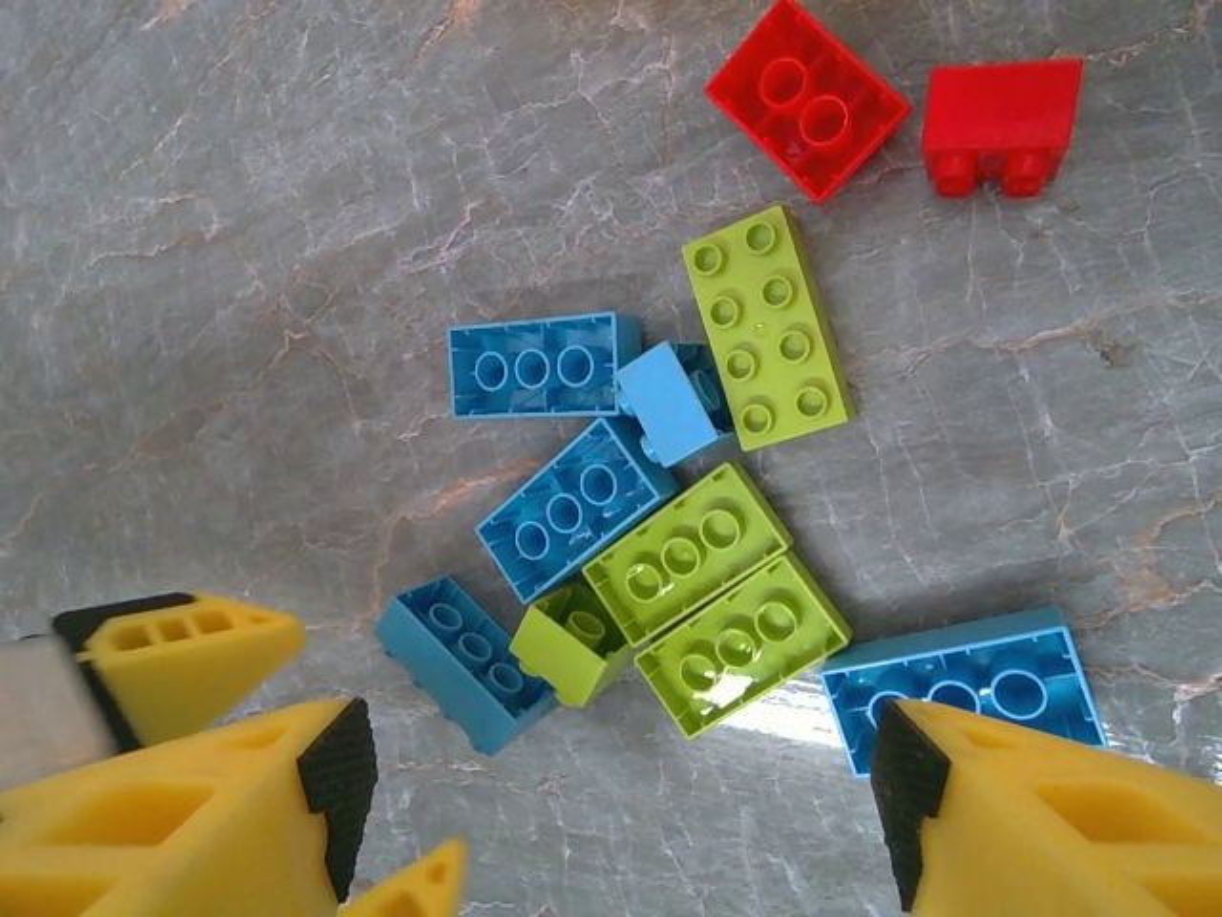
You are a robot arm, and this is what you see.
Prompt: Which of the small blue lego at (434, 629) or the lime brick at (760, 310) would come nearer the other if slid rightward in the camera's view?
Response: The small blue lego

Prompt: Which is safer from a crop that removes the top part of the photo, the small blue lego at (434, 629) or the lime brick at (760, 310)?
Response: The small blue lego

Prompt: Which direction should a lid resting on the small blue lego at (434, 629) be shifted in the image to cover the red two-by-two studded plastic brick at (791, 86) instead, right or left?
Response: Right

